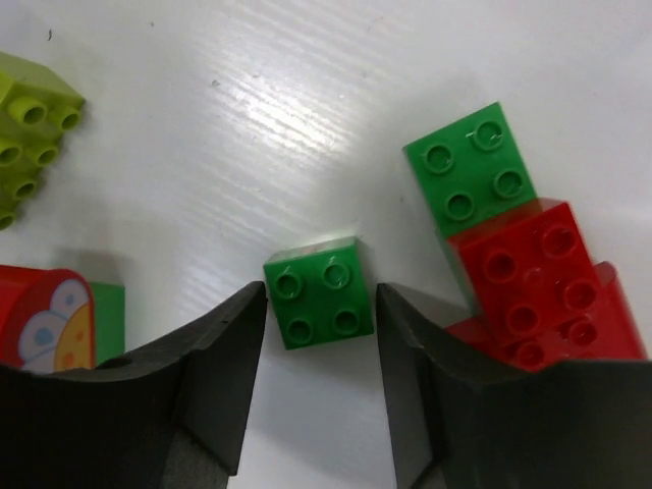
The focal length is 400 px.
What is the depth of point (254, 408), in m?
0.16
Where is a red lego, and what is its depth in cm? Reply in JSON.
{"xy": [535, 280], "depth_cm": 10.9}
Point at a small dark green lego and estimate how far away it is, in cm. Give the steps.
Location: (318, 290)
Endpoints: (271, 302), (367, 284)
Apparent size = √((367 − 271)² + (302 − 284)²) = 98 px
True size ≈ 3.2 cm
Depth = focal length × true size / apparent size = 400 × 3.2 / 98 = 13.1 cm
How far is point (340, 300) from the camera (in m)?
0.13
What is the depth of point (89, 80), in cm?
14.4
